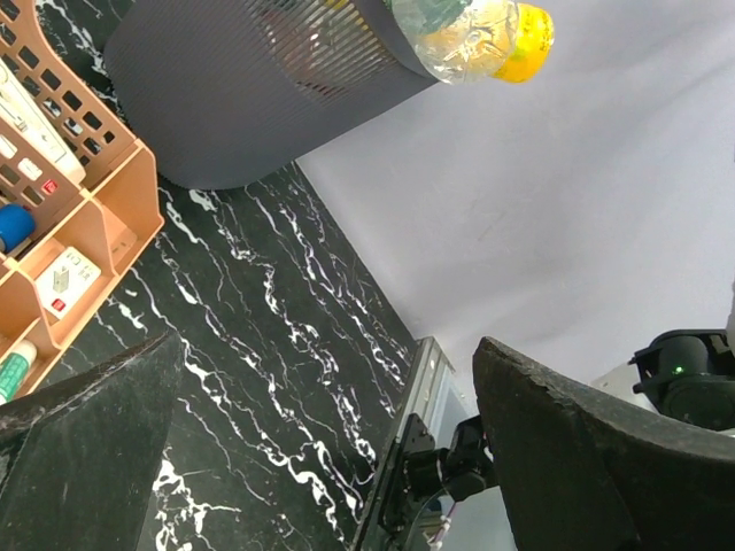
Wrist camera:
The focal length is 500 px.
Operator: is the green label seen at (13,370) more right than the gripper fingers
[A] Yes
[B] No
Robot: B
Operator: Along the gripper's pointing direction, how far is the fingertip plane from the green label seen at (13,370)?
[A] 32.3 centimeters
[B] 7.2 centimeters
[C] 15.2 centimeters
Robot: B
